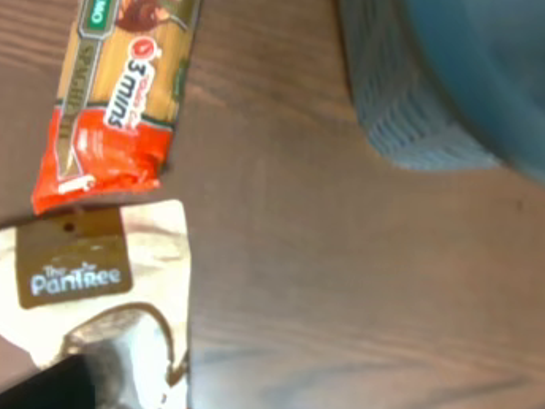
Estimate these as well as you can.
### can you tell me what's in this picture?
a spaghetti packet and a cream the pantree pouch lie on a brown wooden surface, with part of a blue-grey container at the upper right.

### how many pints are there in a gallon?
there are 8 pints in a gallon.

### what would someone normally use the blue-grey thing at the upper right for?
holding or storing things

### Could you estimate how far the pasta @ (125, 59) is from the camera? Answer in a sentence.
The depth is 14.7 inches.

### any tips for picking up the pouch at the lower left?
grip an edge gently, don't squeeze

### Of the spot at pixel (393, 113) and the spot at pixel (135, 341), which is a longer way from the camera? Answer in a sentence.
The spot at pixel (135, 341) is deeper.

